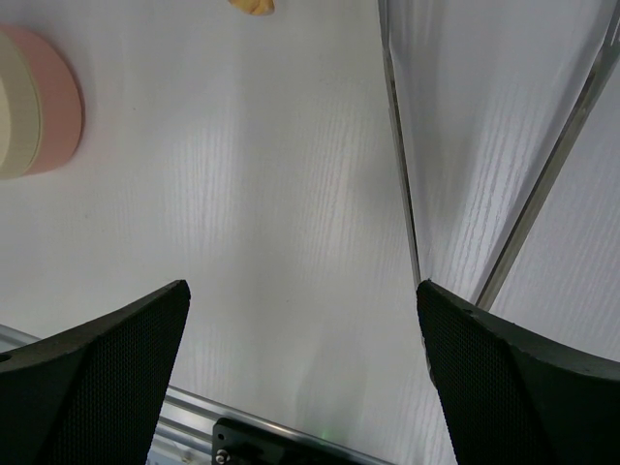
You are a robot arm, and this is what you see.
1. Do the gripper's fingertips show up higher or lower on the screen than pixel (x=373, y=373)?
Higher
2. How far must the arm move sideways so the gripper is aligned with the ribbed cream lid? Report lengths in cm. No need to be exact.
Left: 19 cm
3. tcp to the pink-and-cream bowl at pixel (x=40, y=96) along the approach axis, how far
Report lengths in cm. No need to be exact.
17 cm
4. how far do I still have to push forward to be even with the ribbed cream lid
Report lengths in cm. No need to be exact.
15 cm
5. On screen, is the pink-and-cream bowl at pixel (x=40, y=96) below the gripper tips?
No
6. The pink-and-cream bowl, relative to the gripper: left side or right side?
Left
